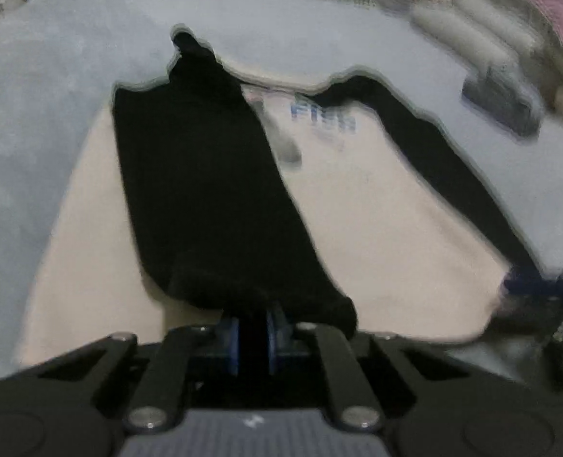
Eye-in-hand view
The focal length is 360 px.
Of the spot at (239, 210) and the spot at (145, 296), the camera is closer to the spot at (145, 296).
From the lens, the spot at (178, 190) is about ten inches away.
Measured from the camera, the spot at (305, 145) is fourteen inches away.
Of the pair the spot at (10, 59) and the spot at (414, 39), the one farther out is the spot at (414, 39).
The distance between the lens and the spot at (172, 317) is seven inches.
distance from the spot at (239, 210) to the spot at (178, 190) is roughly two inches
